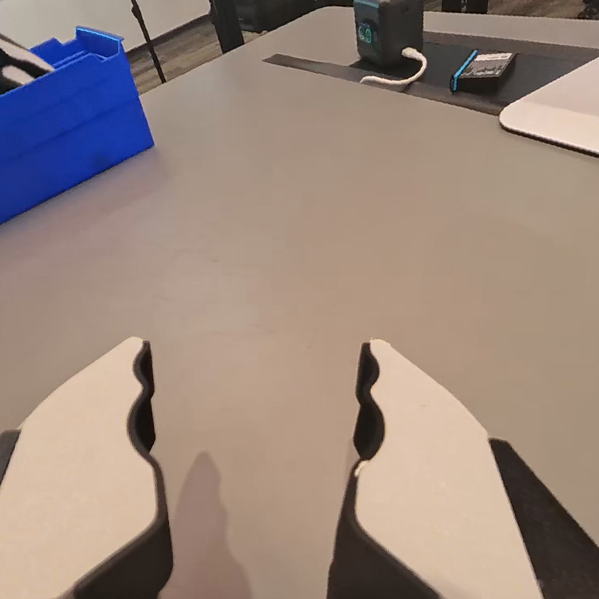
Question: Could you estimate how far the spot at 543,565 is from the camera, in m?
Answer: 0.064 m

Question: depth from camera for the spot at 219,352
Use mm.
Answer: 263 mm

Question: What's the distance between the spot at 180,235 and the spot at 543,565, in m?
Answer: 0.355 m

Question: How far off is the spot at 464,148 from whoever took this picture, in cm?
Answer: 37.7 cm

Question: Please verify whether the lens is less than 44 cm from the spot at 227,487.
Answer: yes

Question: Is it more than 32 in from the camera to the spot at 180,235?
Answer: no

